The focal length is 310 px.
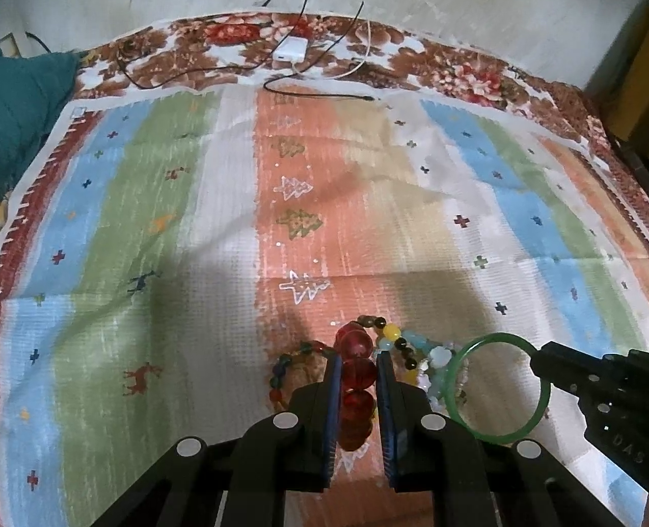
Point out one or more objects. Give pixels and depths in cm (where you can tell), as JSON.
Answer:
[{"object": "red bead bracelet", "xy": [355, 376]}, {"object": "bedspread", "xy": [404, 180], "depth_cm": 38.5}]

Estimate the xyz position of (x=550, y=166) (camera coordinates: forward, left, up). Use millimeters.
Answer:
(526, -481, 223)

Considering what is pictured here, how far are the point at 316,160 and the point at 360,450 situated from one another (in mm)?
322

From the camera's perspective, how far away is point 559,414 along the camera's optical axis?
0.689ft

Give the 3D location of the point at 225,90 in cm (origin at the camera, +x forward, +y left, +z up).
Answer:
(46.7, 17.7, 30.0)

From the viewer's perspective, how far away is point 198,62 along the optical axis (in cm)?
52.8

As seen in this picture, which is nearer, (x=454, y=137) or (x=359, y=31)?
(x=454, y=137)

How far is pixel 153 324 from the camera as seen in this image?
224 mm

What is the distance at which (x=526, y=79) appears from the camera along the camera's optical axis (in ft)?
2.470

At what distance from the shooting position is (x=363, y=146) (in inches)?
16.33

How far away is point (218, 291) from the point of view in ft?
0.828

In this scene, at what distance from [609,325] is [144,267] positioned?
558mm

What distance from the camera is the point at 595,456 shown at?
177 millimetres

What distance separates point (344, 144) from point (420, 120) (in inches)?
7.42

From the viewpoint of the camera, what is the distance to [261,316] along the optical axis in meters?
0.245

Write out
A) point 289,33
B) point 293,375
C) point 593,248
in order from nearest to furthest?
point 293,375 → point 593,248 → point 289,33

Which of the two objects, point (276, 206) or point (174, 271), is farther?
point (276, 206)

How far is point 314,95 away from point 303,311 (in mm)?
388
